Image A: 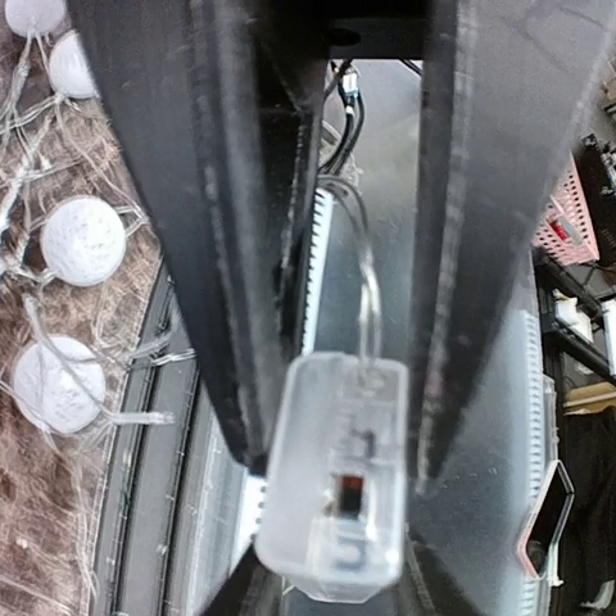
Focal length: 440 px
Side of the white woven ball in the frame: left.
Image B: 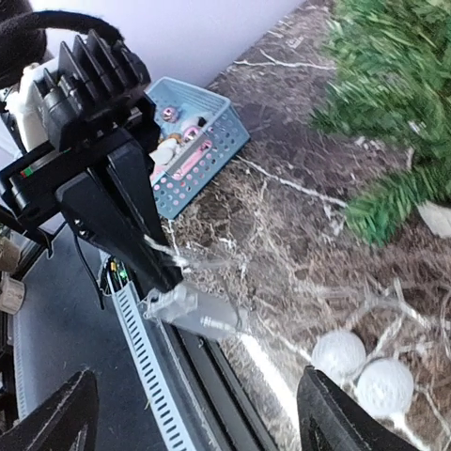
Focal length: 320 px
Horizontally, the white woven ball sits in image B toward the right.
